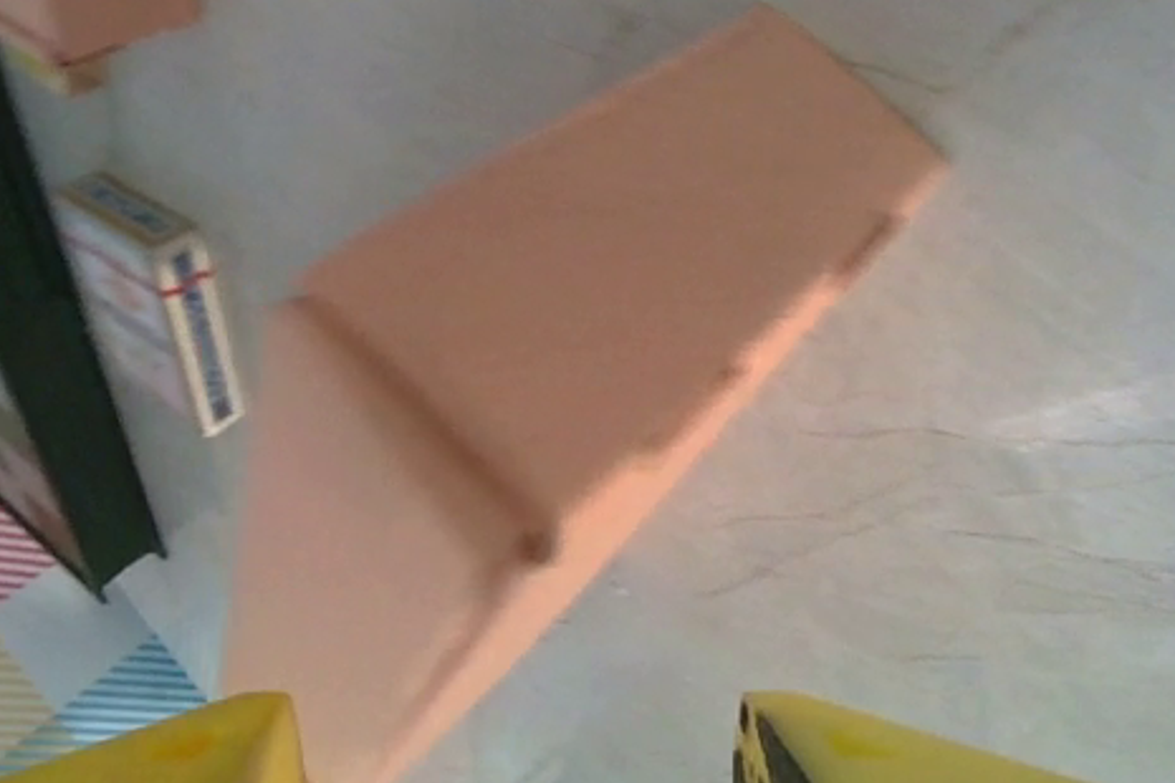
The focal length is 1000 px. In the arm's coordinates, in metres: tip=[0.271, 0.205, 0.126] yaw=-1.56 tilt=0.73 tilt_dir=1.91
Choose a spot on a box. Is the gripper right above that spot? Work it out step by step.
Box: pixel (562, 370)
Going straight down, the gripper lands at: (972, 240)
Gap right in the picture ≈ -0.019 m
Gap up in the picture ≈ 0.016 m (measured parallel to the ground, though from here the point appears below the landing spot)
Picture right, in the arm's axes = (cos(yaw), sin(yaw)) = (cos(-1.56), sin(-1.56)) = (0.011, -1.000)
Picture up, in the arm's axes = (-sin(yaw), cos(yaw)) = (1.000, 0.011)
Move = gap right × picture right + gap up × picture up = -0.019 × (0.011, -1.000) + 0.016 × (1.000, 0.011) = (0.016, 0.019) m
Goal = tip + move = (0.271, 0.205) + (0.016, 0.019) = (0.287, 0.224) m
Distance to move = √(0.016² + 0.019²) = 0.025 m
Lined up (within 0.02 m)? 0.025 ≥ 0.02, so no
